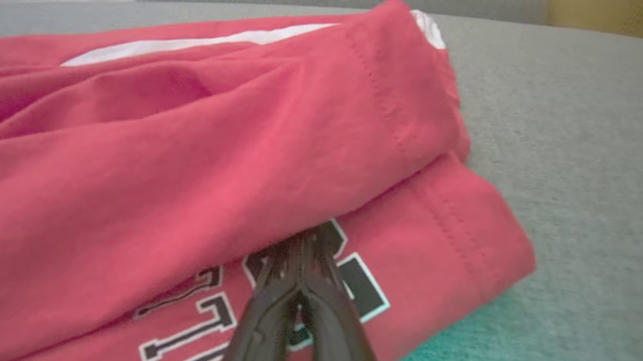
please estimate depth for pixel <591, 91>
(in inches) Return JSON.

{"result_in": 7.6}

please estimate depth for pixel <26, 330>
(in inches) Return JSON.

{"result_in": 2.8}

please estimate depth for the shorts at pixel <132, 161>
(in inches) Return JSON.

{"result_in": 3.4}

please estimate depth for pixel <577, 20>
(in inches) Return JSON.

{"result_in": 17.3}

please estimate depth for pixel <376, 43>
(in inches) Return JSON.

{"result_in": 3.9}

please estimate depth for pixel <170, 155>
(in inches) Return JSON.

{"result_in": 3.5}

